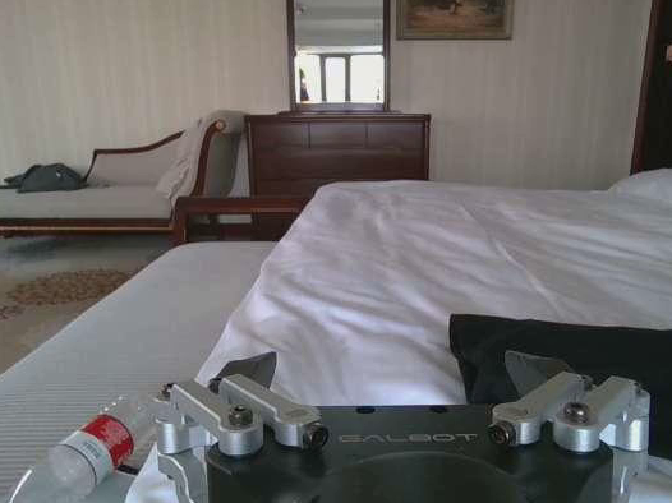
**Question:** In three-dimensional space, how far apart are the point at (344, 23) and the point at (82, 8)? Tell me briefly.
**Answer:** Estimated: 1.78 metres.

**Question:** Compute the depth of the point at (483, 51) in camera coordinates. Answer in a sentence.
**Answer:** It's roughly 3.44 metres from the lens.

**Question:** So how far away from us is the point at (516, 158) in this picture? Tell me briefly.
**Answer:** Close to 3.61 metres.

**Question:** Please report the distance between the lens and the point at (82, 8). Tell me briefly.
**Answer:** 3.49 metres.

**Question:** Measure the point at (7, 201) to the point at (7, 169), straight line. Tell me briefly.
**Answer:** approx 0.81 metres

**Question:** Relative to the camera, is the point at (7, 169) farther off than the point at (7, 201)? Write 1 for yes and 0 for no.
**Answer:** 1

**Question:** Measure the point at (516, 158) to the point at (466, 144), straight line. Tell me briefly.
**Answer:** ~0.38 metres

